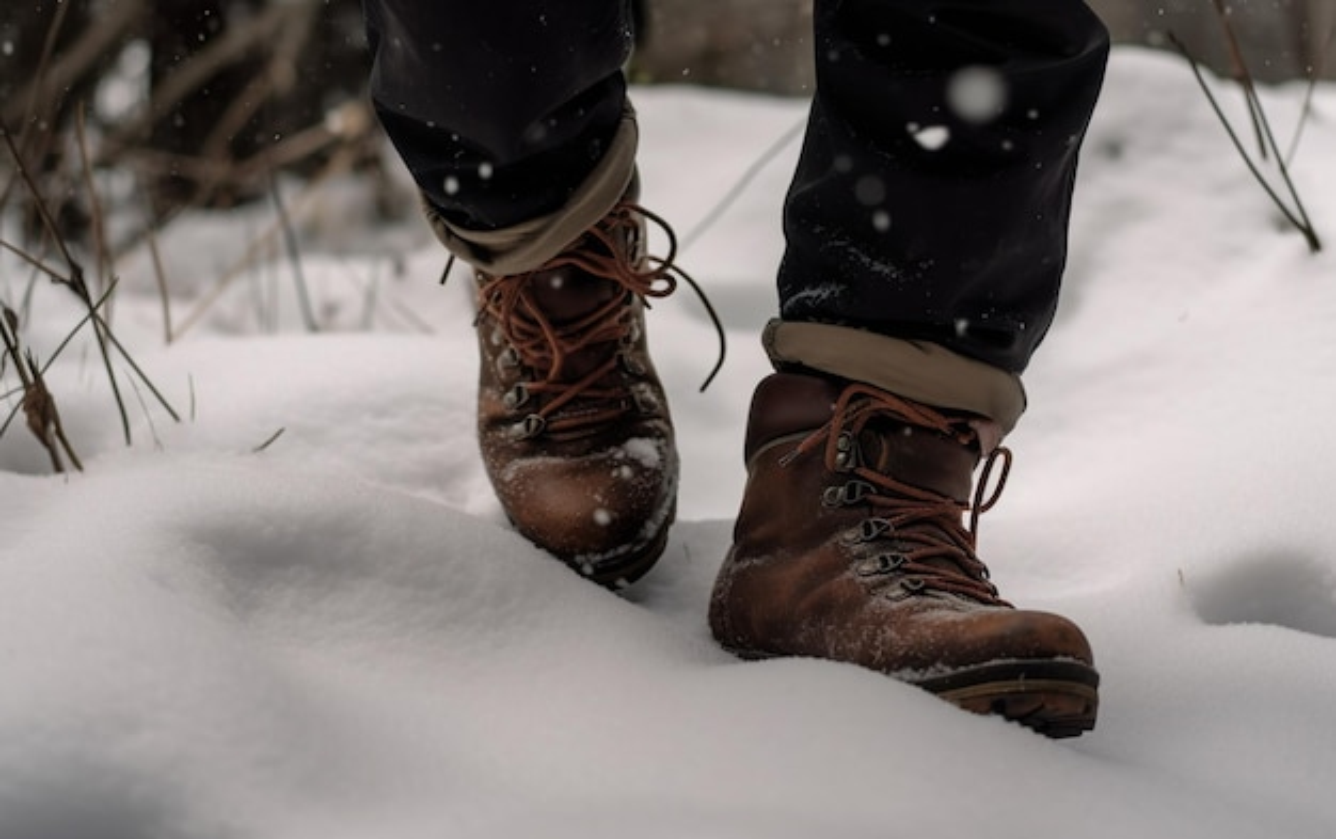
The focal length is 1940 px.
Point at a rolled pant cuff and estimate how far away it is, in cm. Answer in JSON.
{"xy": [899, 368], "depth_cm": 125.6}
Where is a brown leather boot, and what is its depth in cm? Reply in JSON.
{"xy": [886, 558], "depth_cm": 123.0}
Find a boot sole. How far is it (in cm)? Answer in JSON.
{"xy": [1010, 692], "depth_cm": 112.6}
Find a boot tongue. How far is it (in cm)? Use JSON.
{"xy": [918, 457], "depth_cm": 127.2}
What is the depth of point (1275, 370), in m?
1.63
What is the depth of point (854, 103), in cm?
125.4
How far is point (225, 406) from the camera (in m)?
1.55
